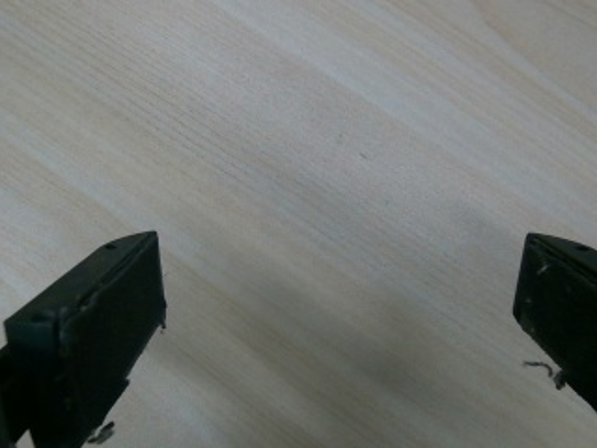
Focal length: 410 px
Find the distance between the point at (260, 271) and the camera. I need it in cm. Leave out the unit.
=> 12.3
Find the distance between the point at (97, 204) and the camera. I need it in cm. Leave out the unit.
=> 12.6
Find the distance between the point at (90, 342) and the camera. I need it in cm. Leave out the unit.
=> 6.4
